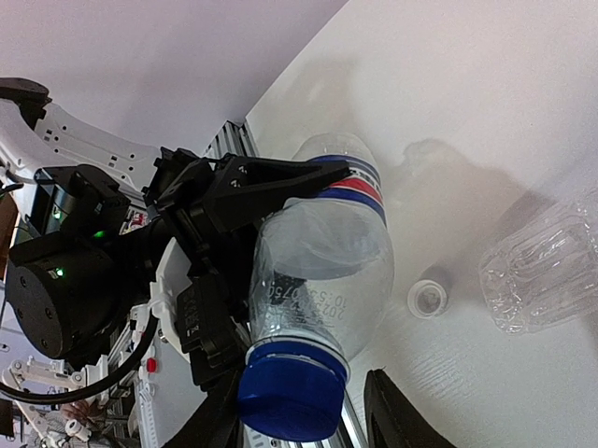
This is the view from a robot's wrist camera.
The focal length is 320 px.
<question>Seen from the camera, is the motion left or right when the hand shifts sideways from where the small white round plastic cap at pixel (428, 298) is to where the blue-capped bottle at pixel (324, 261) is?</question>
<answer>left</answer>
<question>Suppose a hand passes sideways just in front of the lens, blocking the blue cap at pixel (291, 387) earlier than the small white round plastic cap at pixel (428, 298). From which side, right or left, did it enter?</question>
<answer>left</answer>
